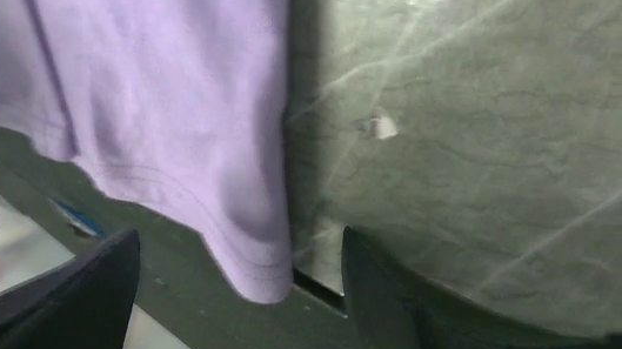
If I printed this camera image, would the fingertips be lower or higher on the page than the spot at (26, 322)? higher
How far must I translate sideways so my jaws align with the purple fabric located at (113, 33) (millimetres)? 42 millimetres left
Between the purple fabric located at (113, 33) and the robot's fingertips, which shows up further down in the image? the robot's fingertips
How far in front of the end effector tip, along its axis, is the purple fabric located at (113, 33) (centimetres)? approx. 5.5 centimetres
